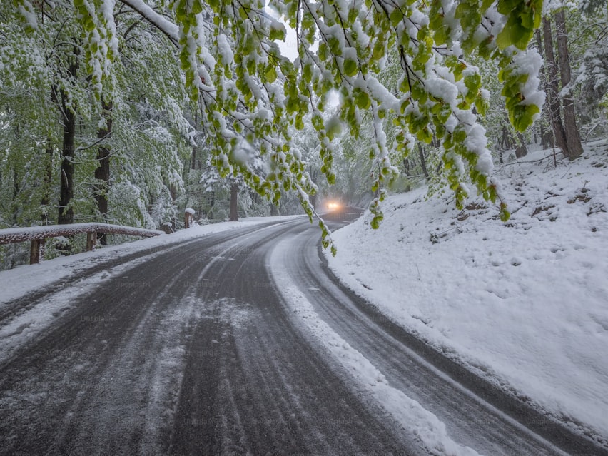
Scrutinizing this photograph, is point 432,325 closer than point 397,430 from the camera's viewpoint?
No

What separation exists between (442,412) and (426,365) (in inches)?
31.1

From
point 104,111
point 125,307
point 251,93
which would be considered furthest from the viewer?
point 104,111

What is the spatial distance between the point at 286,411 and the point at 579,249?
5.45 m

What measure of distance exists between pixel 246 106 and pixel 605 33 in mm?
11921

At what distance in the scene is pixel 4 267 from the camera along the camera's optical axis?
9903mm

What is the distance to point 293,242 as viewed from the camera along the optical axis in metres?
12.0

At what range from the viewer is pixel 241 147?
2.21 m

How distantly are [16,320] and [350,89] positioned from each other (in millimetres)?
4224

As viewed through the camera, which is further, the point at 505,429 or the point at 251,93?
the point at 505,429

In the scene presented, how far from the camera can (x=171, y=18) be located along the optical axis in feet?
22.0

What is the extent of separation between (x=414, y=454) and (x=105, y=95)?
22.0ft

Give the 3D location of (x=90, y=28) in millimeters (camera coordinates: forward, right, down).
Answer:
(2236, -1484, -1394)

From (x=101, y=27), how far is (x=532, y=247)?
22.9 ft

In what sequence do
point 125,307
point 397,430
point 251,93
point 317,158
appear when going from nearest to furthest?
1. point 251,93
2. point 397,430
3. point 125,307
4. point 317,158

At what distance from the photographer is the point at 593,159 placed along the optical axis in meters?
7.99

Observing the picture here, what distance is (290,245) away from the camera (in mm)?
11250

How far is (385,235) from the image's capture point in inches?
398

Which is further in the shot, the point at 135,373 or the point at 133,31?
the point at 133,31

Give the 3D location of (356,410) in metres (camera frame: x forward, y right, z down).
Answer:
(2.48, 0.43, 1.47)

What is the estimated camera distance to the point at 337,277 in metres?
6.79

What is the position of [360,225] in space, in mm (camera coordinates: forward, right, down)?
(14375, 2687, -139)

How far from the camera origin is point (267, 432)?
220cm
